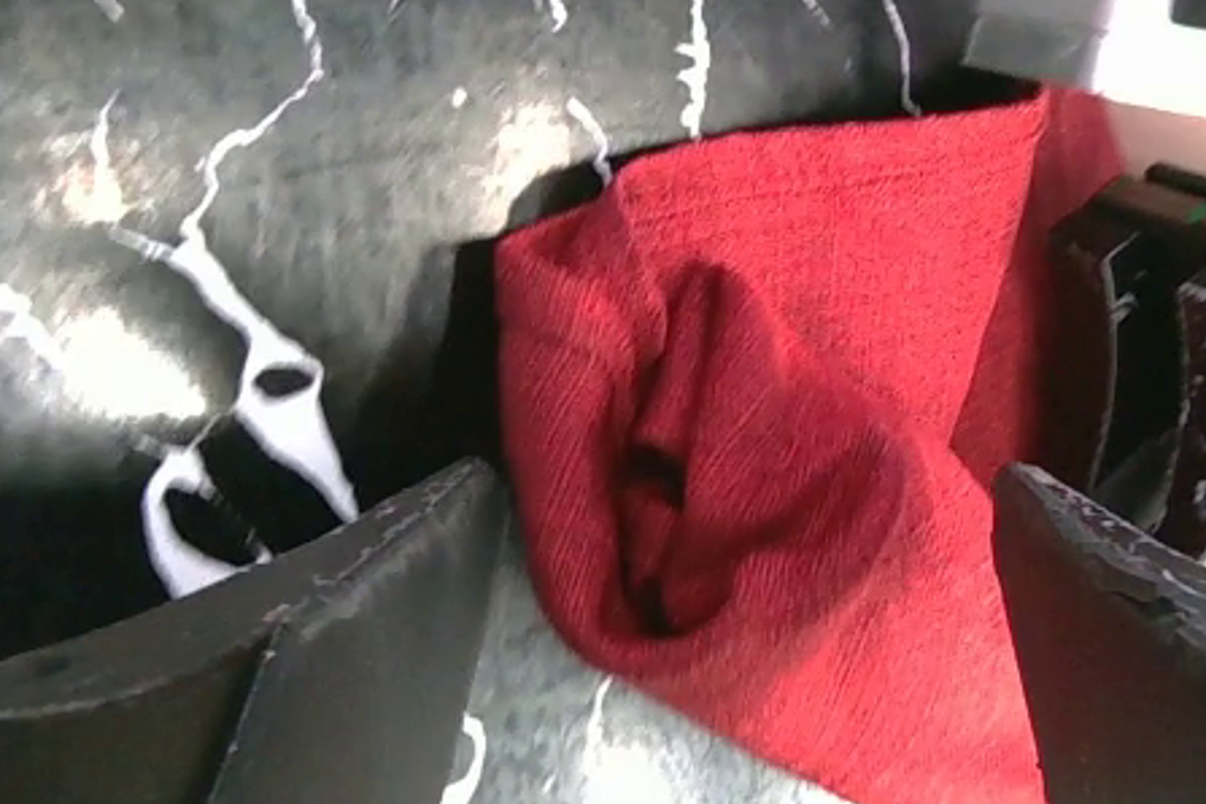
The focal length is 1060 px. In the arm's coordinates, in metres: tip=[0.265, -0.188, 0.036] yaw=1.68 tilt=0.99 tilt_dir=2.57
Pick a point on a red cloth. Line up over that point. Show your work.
Red cloth: at (772, 354)
Going straight down, the gripper lands at: (727, 489)
Error right in the picture ≈ 0.013 m
Error up in the picture ≈ 0.019 m
Picture right, in the arm's axes = (cos(yaw), sin(yaw)) = (cos(1.68), sin(1.68)) = (-0.109, 0.994)
Picture up, in the arm's axes = (-sin(yaw), cos(yaw)) = (-0.994, -0.109)
Move = error right × picture right + error up × picture up = 0.013 × (-0.109, 0.994) + 0.019 × (-0.994, -0.109) = (-0.020, 0.011) m
Target = tip + move = (0.265, -0.188) + (-0.020, 0.011) = (0.245, -0.177) m
Length of the move = √((-0.020)² + 0.011²) = 0.023 m
Lined up already (within 0.02 m)? 0.023 ≥ 0.02, so no
